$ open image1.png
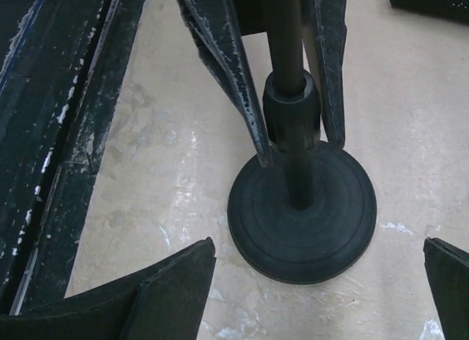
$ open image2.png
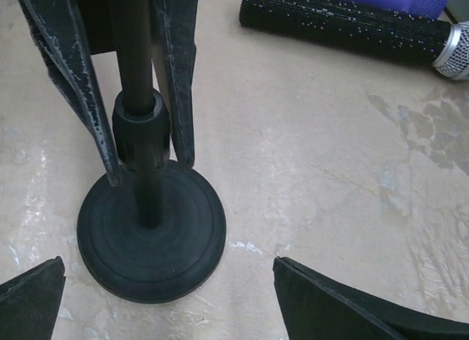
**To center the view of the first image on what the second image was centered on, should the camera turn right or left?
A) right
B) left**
A

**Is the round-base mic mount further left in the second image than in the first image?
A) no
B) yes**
B

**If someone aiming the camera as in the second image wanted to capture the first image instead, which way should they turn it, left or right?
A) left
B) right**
A

